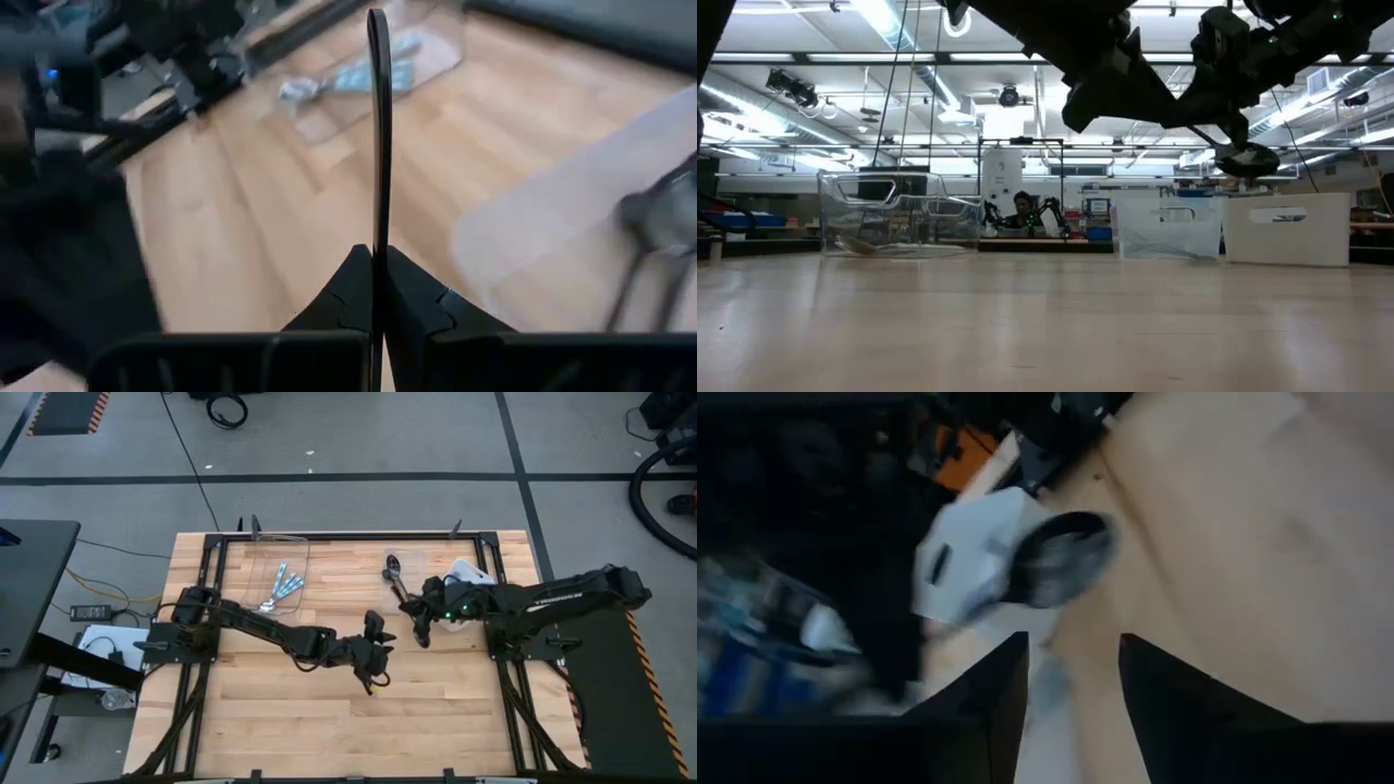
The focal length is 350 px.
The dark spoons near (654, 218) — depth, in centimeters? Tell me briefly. Roughly 23.2 cm.
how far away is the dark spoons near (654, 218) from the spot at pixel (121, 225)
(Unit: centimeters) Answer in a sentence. It's about 30.9 cm.
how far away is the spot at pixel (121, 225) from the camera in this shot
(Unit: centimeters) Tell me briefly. Maybe 14.1 cm.
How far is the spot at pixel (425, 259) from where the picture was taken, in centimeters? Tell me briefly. 29.0 cm or so.
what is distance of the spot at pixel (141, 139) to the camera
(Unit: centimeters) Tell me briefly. Looks like 58.9 cm.
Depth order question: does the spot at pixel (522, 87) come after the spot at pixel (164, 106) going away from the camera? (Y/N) N
